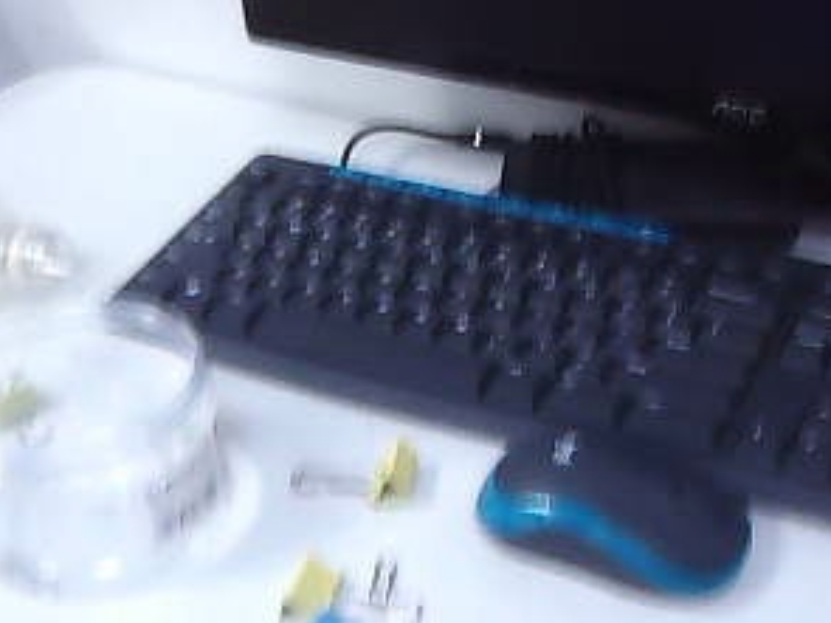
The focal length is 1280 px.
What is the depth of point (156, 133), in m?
0.781
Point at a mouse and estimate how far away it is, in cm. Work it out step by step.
Pixel: (601, 503)
Endpoints: (495, 464), (745, 552)
Apparent size = √((745 - 495)² + (552 - 464)²) = 265 px
Physical size ≈ 9.2 cm
Distance = focal length × physical size / apparent size = 1280 × 9.2 / 265 = 44.4 cm
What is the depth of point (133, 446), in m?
0.436
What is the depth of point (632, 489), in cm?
44.2
